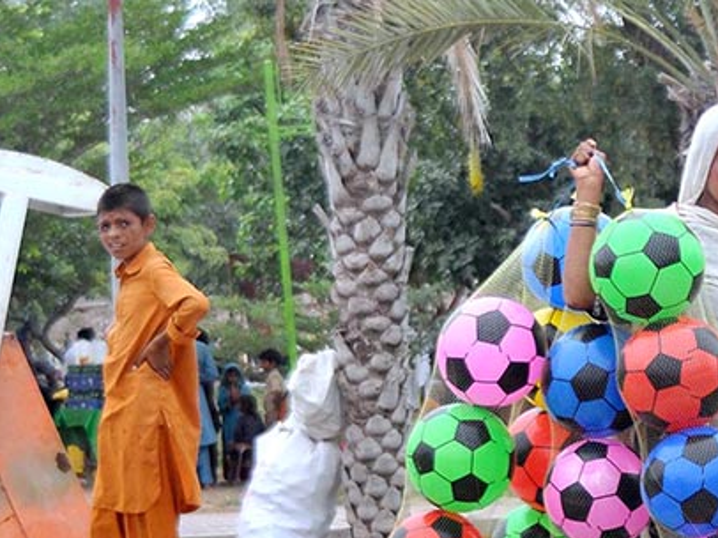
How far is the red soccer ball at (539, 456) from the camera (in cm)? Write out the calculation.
Edges: (547, 412), (513, 493)
Actual size: about 22.8 cm
Size in the image = sqrt((547 - 513)^2 + (493 - 412)^2) = 88 px
Focal length: about 2130 px
Distance from the camera = focal length * actual size / size in the image = 2130 * 22.8 / 88 = 551.9 cm
